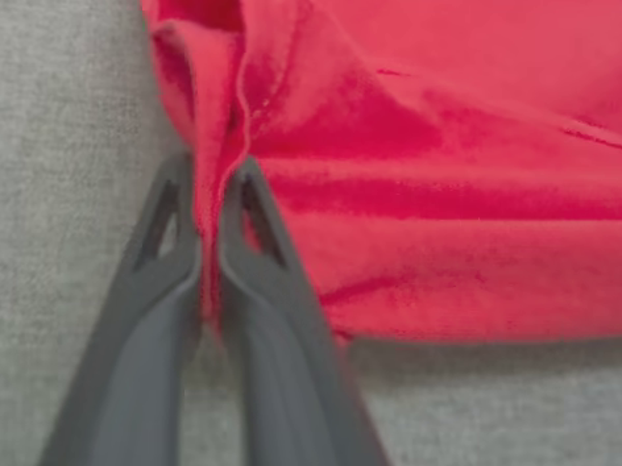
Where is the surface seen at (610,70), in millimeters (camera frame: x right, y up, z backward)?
(92, 50, -204)

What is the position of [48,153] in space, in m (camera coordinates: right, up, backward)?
(-0.060, 0.018, -0.141)

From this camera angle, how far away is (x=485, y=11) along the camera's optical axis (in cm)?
21.3

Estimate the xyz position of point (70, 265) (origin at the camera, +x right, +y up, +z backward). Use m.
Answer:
(-0.050, -0.007, -0.132)

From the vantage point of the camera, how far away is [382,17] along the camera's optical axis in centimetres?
19.8

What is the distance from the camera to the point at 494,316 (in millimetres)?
145

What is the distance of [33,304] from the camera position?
0.415 ft

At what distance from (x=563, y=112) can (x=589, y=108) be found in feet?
0.037

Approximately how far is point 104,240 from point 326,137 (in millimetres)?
55

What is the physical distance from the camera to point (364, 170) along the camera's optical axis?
147 millimetres

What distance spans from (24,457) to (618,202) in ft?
0.468

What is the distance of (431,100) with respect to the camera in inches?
6.43

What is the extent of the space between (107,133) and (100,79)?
0.017m

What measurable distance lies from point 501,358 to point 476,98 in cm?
6.4

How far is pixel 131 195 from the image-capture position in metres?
0.143

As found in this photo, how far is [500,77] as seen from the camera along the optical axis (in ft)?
0.630

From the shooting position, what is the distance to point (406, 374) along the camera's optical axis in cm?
14.7
